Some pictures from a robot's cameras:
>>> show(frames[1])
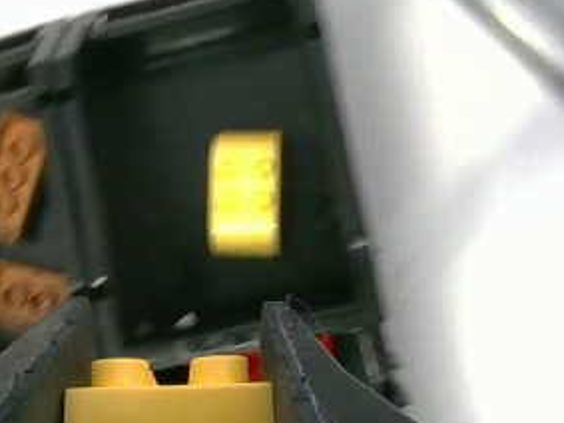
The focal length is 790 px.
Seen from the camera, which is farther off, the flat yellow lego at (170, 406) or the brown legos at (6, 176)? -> My answer is the brown legos.
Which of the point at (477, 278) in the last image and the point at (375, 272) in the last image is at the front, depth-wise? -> The point at (375, 272) in the last image is in front.
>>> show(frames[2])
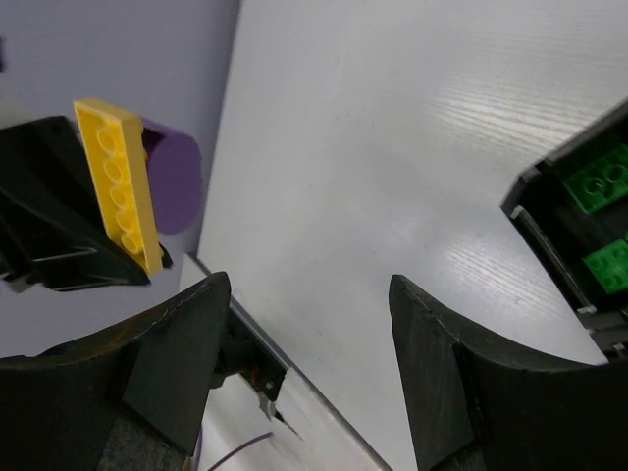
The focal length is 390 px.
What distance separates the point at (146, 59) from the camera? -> 66cm.
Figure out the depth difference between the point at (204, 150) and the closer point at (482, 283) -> The point at (204, 150) is 41cm farther back.
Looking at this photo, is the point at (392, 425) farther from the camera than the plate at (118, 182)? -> Yep.
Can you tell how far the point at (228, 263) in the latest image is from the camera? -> Approximately 74cm.
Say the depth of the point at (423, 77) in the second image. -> It's roughly 41cm from the lens.
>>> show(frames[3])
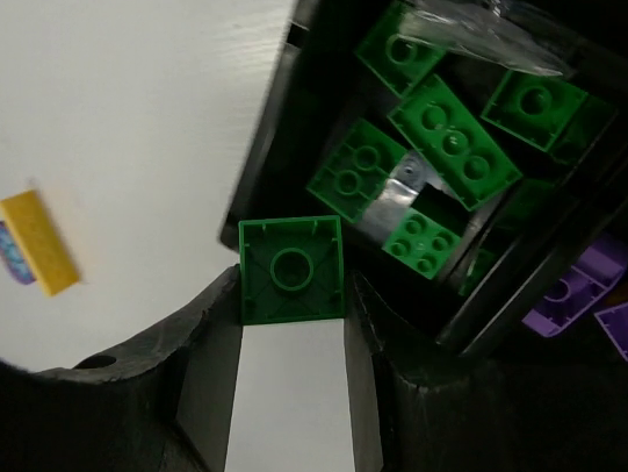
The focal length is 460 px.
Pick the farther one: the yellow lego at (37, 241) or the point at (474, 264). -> The farther one is the yellow lego at (37, 241).
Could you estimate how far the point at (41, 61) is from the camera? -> Maybe 33cm.
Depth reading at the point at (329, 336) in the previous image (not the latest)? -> About 55cm.
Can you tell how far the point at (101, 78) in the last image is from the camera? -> About 31cm.
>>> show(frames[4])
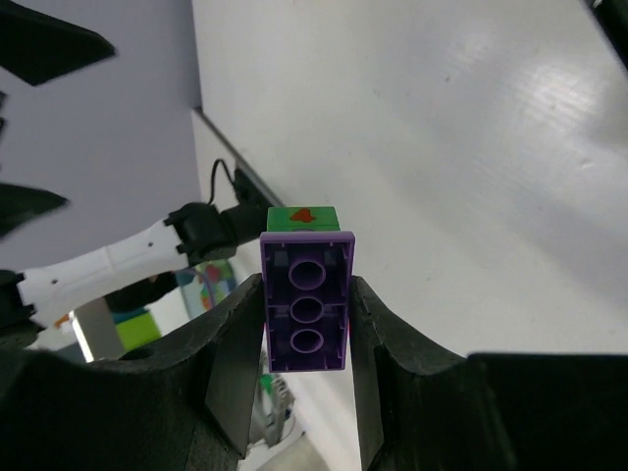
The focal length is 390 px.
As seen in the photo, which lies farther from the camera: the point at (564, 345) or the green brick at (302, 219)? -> The more distant is the point at (564, 345).
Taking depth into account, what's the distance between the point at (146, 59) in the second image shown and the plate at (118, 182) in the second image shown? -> Straight line: 58cm.
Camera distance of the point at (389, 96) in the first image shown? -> It's 41cm away.
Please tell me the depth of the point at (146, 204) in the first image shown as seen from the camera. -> 41cm, roughly.
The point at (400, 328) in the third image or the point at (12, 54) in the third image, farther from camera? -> The point at (12, 54) in the third image lies farther out.
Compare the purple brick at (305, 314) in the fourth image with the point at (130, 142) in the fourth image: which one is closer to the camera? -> The purple brick at (305, 314) in the fourth image, I think.
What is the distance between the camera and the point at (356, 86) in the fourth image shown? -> Close to 35cm.
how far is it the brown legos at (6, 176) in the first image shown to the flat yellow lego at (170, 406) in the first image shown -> It comes to 32cm.
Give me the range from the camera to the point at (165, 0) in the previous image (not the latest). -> It's roughly 26cm from the lens.
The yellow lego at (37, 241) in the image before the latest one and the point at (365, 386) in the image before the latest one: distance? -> 41cm or so.
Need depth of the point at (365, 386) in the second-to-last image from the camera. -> I'd estimate 9cm.
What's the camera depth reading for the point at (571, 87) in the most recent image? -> Maybe 21cm.
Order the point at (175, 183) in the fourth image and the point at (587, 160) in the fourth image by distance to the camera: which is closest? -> The closer one is the point at (587, 160) in the fourth image.
